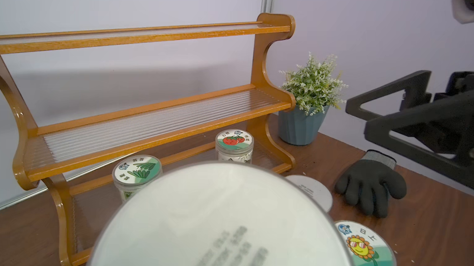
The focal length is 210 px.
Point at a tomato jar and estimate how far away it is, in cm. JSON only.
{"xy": [233, 140], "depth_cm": 44.3}
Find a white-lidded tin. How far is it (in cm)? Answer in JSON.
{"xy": [373, 256], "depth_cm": 26.1}
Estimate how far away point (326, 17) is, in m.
0.611
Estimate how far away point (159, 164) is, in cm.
37.7
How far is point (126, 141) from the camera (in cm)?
33.9
